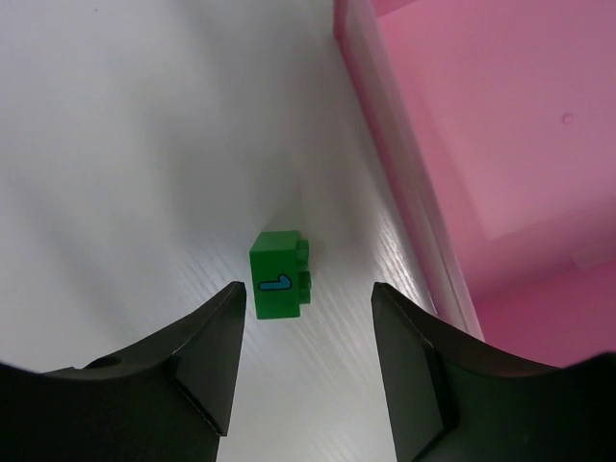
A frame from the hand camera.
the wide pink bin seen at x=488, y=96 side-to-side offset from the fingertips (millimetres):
80 to the right
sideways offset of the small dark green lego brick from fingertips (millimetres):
12 to the left
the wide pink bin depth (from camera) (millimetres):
167
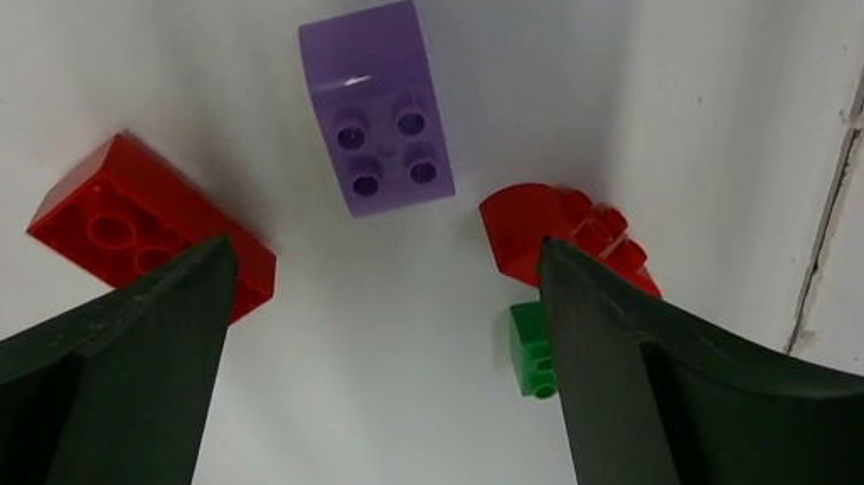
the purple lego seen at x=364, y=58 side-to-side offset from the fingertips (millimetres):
5 to the left
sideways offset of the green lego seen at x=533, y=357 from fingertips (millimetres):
50 to the right
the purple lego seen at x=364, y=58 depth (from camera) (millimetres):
168
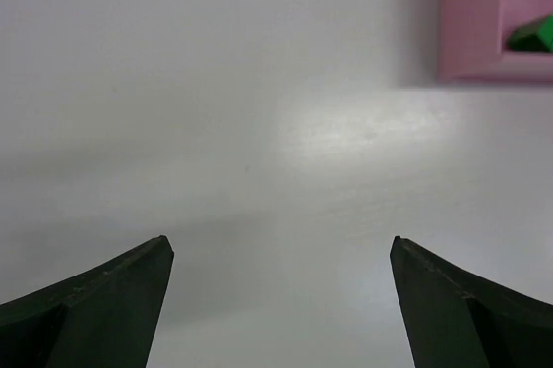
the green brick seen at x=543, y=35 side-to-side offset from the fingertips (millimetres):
188 to the right
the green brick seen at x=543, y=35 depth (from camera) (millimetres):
277
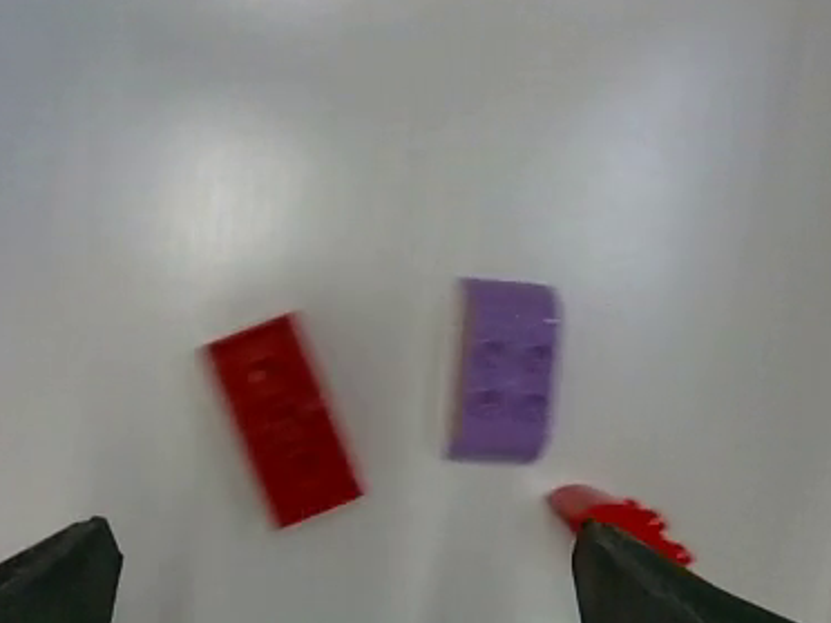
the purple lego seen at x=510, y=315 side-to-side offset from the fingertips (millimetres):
50 to the right
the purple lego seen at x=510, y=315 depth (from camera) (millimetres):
287
